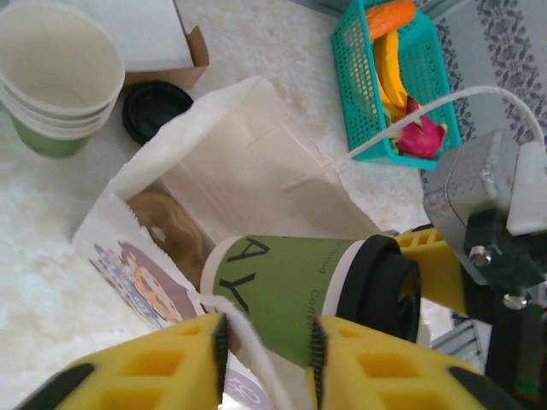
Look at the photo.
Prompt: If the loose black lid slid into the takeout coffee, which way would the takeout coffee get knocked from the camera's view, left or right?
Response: right

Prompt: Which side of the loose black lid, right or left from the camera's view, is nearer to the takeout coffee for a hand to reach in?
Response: right

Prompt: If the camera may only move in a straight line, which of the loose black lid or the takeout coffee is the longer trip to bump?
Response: the loose black lid

